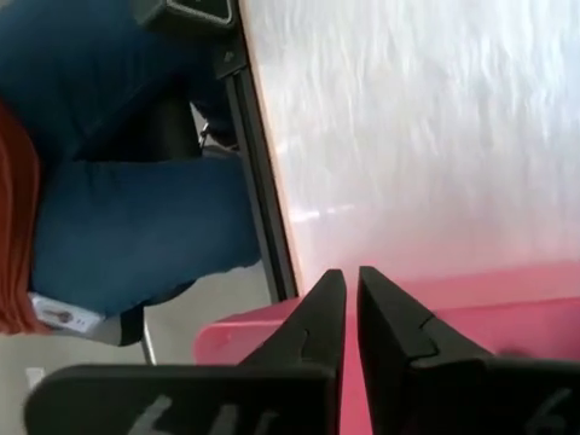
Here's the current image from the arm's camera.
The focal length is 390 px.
Query: Tell me which of the person located at (73,181) and the surface at (11,384) sits nearer to the lens.
Result: The person located at (73,181).
Query: Need depth of the surface at (254,82) from the camera. (in inches)
Result: 9 in.
Query: i need the depth for the surface at (17,305)
(in inches)
Result: 19 in.
Query: Looking at this photo, what's the depth of the surface at (120,119), in inches?
Result: 21 in.
Query: Let me know the depth of the surface at (371,77). (in inches)
Result: 7 in.
Query: closest to cam between the surface at (264,56) and the surface at (320,283)?
Result: The surface at (320,283).
